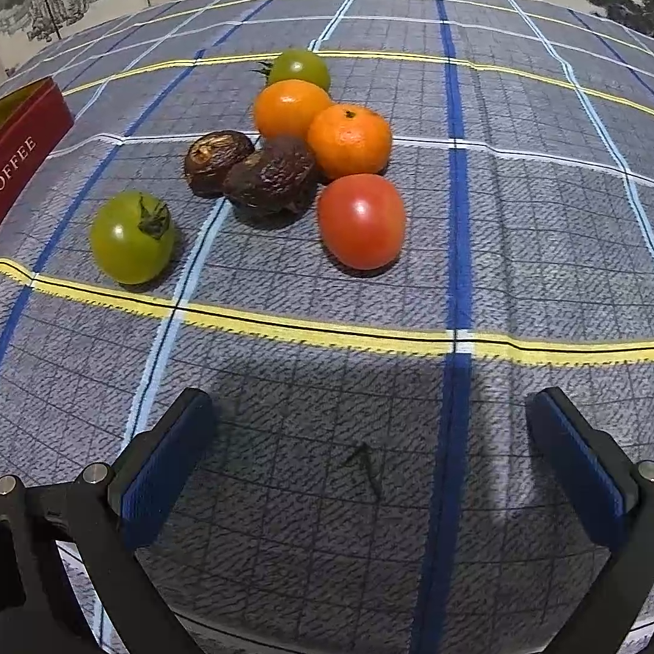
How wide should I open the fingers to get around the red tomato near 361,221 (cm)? 3.1 centimeters
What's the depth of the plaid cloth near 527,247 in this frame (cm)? 14.6 centimeters
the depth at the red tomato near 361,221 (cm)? 12.2 centimeters
